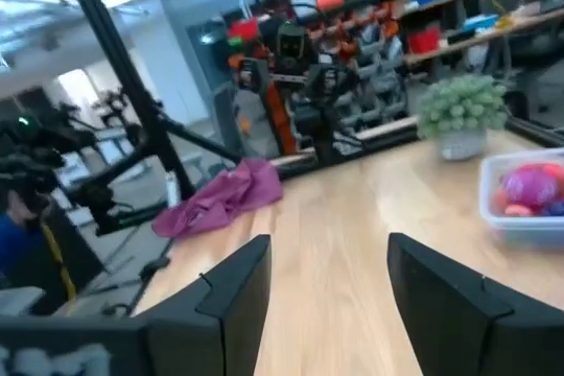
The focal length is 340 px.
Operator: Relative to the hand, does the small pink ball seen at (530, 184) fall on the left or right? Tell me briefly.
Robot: Easy: right.
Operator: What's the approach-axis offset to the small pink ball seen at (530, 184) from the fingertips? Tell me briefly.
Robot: Approximately 291 mm.
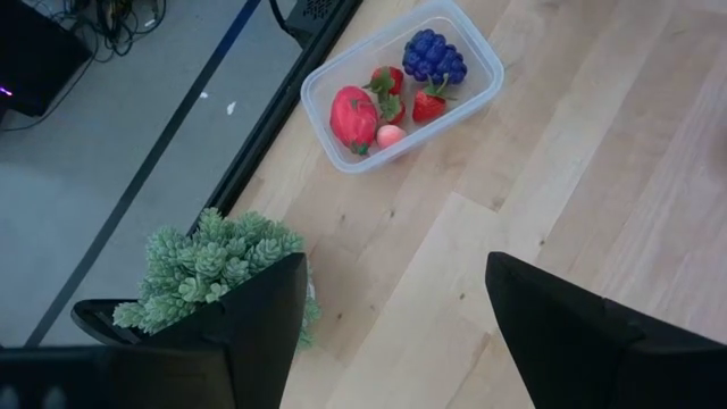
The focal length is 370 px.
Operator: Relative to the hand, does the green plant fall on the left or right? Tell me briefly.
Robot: Easy: left.
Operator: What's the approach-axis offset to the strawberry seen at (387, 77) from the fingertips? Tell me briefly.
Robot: Approximately 291 mm.
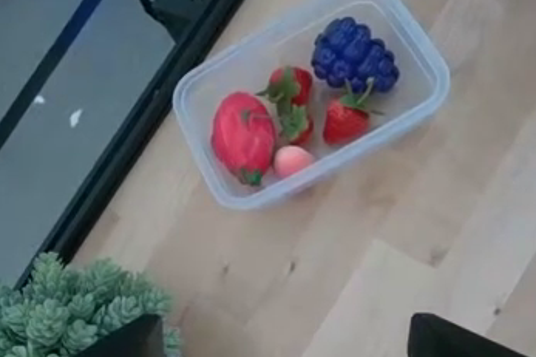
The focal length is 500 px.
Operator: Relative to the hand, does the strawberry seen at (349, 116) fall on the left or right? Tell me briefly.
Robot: Easy: right.
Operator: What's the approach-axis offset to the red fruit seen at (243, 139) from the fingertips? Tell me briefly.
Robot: Approximately 261 mm.
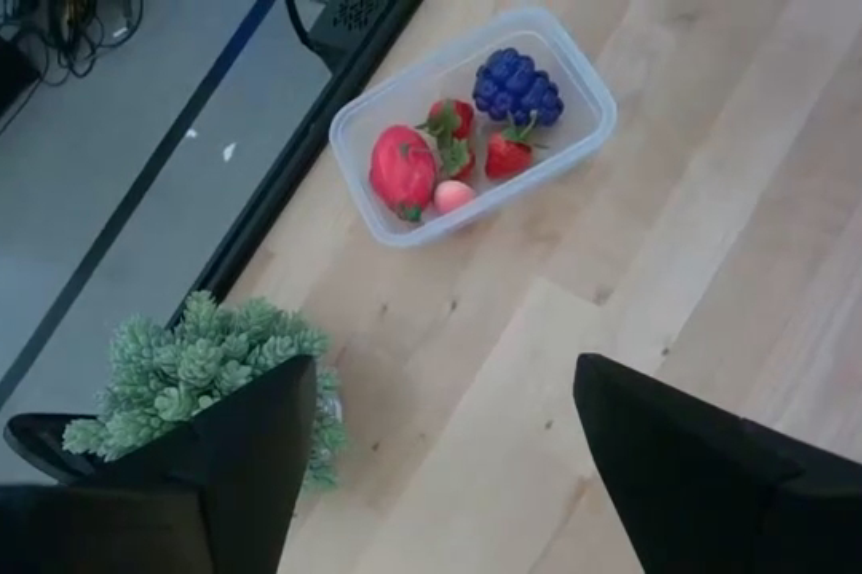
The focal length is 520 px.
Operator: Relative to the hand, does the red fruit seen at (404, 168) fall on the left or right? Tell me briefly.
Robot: Easy: left.
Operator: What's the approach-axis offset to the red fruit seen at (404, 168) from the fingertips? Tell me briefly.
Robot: Approximately 262 mm.
